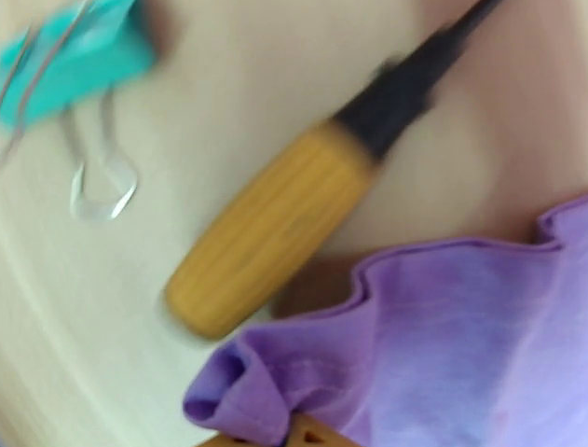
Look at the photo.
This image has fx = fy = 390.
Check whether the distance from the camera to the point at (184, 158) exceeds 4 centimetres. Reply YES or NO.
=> YES
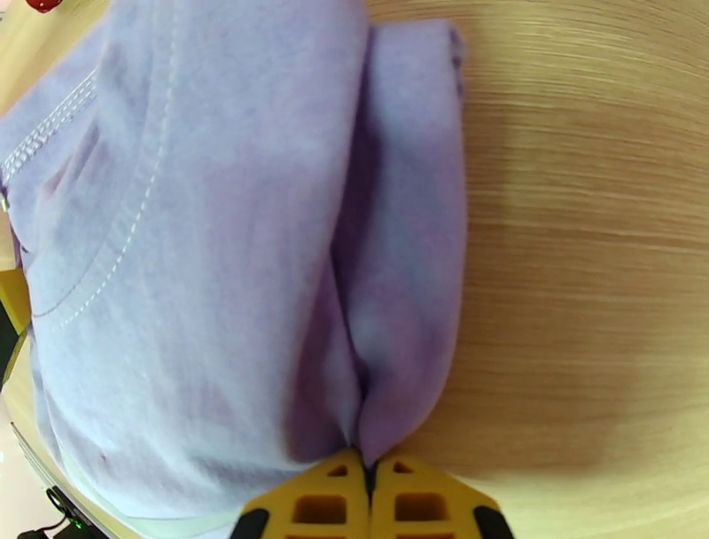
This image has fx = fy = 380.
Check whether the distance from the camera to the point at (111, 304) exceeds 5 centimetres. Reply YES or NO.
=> YES
